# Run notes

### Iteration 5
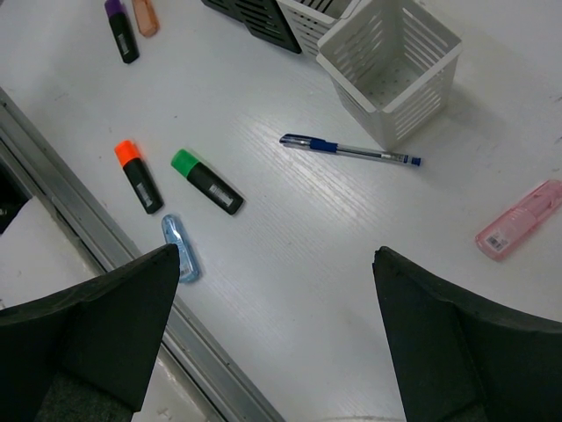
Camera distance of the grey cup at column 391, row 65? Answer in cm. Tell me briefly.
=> It's 35.4 centimeters away.
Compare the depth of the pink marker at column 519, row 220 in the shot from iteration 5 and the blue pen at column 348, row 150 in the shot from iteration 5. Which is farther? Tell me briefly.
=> The blue pen is more distant.

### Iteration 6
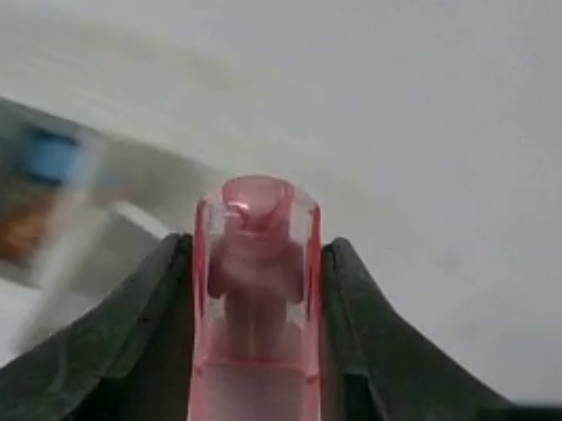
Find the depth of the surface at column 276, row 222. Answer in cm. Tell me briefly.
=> That's 13.6 centimeters.
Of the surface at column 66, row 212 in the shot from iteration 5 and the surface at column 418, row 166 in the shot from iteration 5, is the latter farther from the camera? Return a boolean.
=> False
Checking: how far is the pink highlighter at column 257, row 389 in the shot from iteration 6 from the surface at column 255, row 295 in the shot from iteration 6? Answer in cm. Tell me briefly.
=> 1.8 centimeters or so.
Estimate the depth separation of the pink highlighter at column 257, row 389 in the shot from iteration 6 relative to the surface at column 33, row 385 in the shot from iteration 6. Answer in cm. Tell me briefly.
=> Looks like 6.2 centimeters.
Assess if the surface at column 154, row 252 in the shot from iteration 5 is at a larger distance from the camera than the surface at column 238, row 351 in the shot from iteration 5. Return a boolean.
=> False
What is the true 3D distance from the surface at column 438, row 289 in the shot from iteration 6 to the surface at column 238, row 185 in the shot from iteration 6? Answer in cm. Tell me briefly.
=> The distance is about 30.9 centimeters.
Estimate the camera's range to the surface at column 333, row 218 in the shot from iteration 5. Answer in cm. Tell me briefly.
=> It's about 35.6 centimeters away.
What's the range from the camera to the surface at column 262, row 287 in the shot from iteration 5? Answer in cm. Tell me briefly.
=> Looks like 37.1 centimeters.
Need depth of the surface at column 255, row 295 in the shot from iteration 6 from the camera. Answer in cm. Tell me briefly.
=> Estimated at 13.9 centimeters.
